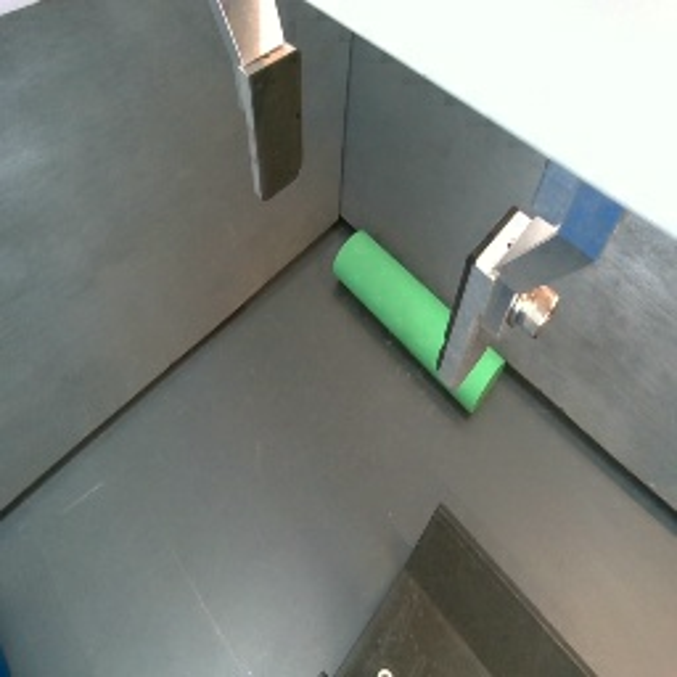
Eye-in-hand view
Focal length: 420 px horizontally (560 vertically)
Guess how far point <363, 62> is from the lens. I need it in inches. 15.8 inches
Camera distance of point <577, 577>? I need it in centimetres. 26.4 centimetres
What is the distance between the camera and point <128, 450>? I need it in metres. 0.306 metres
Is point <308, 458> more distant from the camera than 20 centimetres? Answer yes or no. yes
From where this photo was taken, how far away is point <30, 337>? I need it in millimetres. 284 millimetres
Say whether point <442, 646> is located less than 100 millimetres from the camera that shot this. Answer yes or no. no
